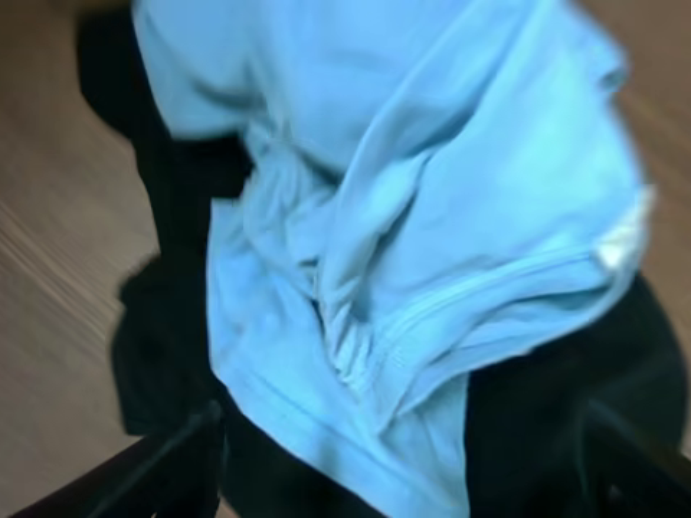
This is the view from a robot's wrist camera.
Should the TCP slide left or right to align with the black garment at pixel 613,364?
right
How much farther forward along the gripper's axis is the blue cloth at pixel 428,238 than the fingertips?
73 millimeters
How far should the end effector advance along its axis to be level with the black garment at pixel 613,364?
100 millimeters
